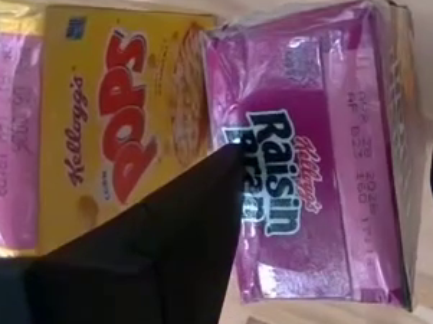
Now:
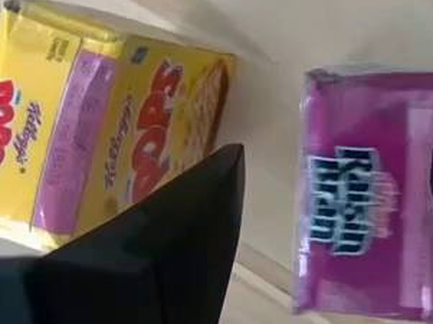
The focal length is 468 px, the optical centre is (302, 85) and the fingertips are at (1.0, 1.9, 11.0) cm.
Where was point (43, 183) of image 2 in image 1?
out of view
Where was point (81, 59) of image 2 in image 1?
out of view
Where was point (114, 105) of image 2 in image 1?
[55, 92]
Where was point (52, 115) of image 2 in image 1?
out of view
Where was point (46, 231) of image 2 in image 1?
[6, 247]
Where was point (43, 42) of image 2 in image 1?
out of view
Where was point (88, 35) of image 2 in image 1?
[1, 13]
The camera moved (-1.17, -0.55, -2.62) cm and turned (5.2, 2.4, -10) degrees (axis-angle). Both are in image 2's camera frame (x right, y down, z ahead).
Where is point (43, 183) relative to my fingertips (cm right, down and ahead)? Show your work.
In image 1: out of view, so can't triangulate
Estimated depth ≈ 13.7 cm
Right of the camera = (x − centre x) × depth / focal length = (43 − 302) × 13.7 / 468 = -7.6 cm
Down from the camera = (y − centre y) × depth / focal length = (183 − 85) × 13.7 / 468 = 2.9 cm
From the fingertips = (right, down, depth) − fingertips = (-7.6, 2.9, 13.7) − (1.0, 1.9, 11.0) = (-8.6, 1.0, 2.7) cm
Would the fingertips close on that exact spot? no
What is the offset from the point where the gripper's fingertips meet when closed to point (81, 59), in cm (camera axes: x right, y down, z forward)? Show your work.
In image 1: out of view, so can't triangulate
Estimated depth ≈ 13.9 cm
Right of the camera = (x − centre x) × depth / focal length = (81 − 302) × 13.9 / 468 = -6.6 cm
Down from the camera = (y − centre y) × depth / focal length = (59 − 85) × 13.9 / 468 = -0.8 cm
From the fingertips = (right, down, depth) − fingertips = (-6.6, -0.8, 13.9) − (1.0, 1.9, 11.0) = (-7.6, -2.7, 2.9) cm
Would the fingertips close on that exact spot? no
